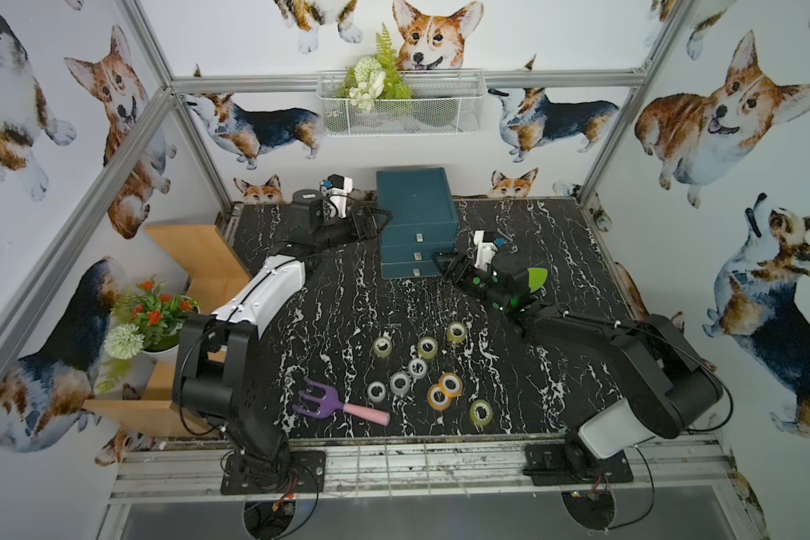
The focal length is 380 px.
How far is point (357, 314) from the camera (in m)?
0.980
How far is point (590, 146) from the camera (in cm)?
113.3
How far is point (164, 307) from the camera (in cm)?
74.3
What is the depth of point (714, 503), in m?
0.727
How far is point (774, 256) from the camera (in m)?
0.667
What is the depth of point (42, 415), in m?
0.588
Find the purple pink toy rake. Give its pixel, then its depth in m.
(327, 404), 0.838 m
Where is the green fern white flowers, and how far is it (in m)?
(370, 79), 0.808 m
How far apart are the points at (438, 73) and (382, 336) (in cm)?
67.6
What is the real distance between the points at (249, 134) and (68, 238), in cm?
55.9
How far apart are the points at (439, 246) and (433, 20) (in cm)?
52.9
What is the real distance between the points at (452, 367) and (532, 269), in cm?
37.6
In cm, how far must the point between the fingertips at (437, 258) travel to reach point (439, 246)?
8.5
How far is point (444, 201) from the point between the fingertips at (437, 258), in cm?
15.5
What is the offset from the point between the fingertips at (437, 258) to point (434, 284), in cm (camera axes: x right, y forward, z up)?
1.1, 16.3, -8.3
